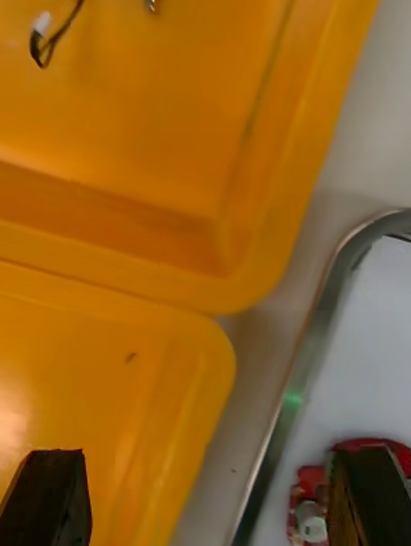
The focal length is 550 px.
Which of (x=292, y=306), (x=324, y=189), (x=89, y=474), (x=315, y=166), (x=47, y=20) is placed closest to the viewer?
(x=315, y=166)

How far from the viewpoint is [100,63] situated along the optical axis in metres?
0.246

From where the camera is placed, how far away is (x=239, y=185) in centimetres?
26.0

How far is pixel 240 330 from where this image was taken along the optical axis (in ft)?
0.995

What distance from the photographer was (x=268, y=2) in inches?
9.40

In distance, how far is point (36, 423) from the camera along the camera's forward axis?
0.315 meters

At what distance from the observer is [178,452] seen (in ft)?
0.811

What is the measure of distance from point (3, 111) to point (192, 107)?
0.294ft

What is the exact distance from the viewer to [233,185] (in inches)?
10.58

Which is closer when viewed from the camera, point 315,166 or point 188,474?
point 315,166

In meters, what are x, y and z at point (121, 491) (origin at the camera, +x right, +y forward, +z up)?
(-0.049, 0.334, -0.126)

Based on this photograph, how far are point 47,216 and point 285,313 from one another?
0.460ft

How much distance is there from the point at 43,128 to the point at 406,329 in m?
0.219

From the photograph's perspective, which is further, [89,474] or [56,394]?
[89,474]

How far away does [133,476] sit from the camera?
31.4cm

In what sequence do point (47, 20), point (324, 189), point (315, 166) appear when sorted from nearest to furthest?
point (315, 166) → point (47, 20) → point (324, 189)

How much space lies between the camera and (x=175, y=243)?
240 mm

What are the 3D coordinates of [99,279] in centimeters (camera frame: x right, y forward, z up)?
(-4.2, 21.6, -0.2)

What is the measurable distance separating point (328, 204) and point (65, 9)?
0.159 metres

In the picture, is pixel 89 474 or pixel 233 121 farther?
pixel 89 474

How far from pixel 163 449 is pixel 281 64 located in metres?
0.183

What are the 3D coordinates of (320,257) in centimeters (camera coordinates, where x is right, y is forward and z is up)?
(6.1, 29.0, 0.9)

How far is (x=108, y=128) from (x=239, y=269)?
0.325 feet
